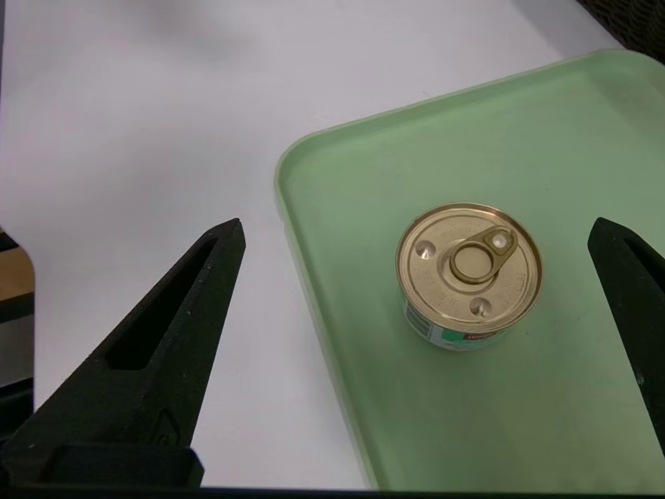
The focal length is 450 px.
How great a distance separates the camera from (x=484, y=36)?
1.081 feet

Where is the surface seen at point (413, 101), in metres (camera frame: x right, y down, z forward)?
(0.056, -0.101, 0.304)

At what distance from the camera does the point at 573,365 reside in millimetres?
204

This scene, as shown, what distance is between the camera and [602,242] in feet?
0.343

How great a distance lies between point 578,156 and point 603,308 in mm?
101

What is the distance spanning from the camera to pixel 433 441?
197 mm

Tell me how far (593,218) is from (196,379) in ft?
0.769

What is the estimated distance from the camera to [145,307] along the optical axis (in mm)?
88

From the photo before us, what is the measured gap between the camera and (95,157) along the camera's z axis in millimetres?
310

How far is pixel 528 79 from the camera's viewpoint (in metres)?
0.292

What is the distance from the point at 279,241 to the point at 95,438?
7.87 inches

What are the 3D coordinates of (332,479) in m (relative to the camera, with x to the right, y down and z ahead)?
(0.000, 0.101, 0.198)

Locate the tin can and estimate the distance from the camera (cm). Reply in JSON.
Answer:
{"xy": [468, 274], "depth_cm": 19.8}

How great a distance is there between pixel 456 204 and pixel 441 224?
0.013 metres

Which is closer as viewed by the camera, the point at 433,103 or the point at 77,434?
the point at 77,434

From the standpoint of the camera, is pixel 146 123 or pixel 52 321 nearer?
pixel 52 321

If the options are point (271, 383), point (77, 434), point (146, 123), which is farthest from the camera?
point (146, 123)

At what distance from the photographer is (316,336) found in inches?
9.09
